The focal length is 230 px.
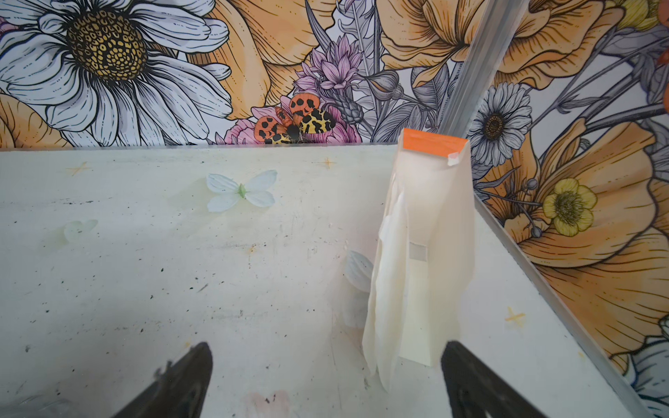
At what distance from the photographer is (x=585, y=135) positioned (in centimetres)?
26.9

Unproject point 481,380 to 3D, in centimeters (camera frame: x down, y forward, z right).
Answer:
(4.6, 7.1, 4.7)

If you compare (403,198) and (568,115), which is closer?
(403,198)

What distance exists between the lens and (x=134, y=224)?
286 millimetres

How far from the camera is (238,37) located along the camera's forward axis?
13.55 inches

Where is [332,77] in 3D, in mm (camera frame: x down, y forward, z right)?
(-227, 395, 7)

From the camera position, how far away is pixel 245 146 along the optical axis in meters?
0.433

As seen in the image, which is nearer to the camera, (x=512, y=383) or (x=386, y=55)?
(x=512, y=383)

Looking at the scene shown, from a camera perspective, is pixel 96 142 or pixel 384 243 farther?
pixel 96 142

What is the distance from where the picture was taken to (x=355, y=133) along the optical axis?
18.54 inches

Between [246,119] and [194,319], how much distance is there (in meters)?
0.332

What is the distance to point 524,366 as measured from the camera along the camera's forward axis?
203mm

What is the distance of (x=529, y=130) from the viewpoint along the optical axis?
33.4cm

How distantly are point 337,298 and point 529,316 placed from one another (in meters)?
0.193

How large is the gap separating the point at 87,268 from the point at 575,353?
0.483 metres

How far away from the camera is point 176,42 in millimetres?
340

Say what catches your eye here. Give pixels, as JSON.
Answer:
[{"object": "filter pack", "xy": [424, 253]}]

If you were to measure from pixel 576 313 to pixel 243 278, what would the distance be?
39.5cm
